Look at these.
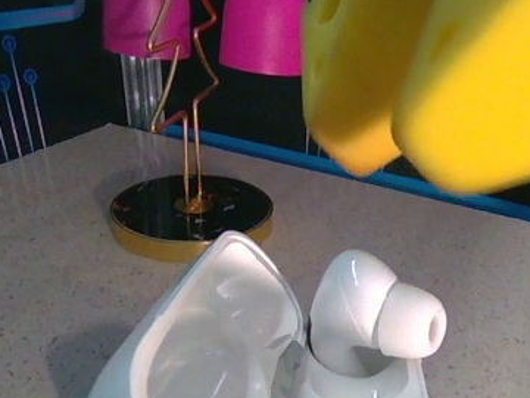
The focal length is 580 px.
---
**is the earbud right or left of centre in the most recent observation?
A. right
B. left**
A

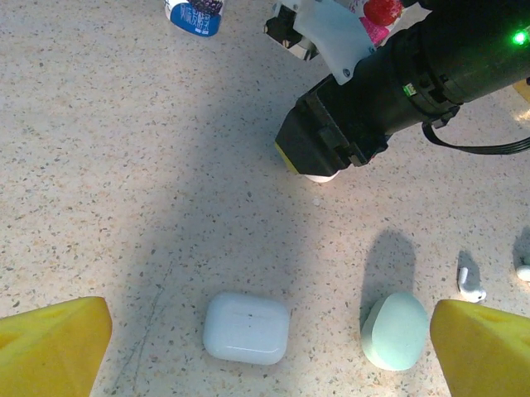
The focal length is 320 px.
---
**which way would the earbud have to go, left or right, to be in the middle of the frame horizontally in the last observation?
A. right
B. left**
B

